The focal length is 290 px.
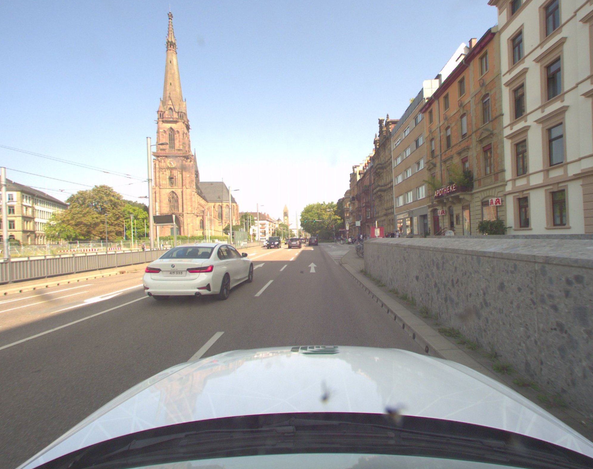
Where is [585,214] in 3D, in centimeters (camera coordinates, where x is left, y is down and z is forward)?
(-1389, -96, 1322)

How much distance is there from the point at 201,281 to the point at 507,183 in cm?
2094

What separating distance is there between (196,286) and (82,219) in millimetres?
94073

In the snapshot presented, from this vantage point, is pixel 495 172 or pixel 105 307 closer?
pixel 105 307

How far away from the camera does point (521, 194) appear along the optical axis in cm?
1748

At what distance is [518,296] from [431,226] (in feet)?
102

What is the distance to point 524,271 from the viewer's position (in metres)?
2.68

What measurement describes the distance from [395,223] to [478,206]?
76.4 ft

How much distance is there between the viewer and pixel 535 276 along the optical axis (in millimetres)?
2556

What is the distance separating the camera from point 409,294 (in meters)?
6.21

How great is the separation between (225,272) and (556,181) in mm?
17602

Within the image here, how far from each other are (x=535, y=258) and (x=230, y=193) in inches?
1600

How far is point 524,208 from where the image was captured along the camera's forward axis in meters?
18.0

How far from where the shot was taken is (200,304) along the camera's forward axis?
6176 millimetres

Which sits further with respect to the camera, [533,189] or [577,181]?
[533,189]

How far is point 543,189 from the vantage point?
15847 millimetres

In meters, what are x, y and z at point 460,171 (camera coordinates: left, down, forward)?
(-13.38, -5.02, 22.97)

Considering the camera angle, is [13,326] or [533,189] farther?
[533,189]

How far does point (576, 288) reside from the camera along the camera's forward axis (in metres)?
2.14

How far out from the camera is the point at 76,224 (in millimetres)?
81757

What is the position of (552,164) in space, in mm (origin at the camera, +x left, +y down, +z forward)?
(-14221, -3839, 15390)

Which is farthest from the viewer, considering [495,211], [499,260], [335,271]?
[495,211]

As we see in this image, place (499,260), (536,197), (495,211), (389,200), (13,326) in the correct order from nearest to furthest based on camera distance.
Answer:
(499,260) < (13,326) < (536,197) < (495,211) < (389,200)
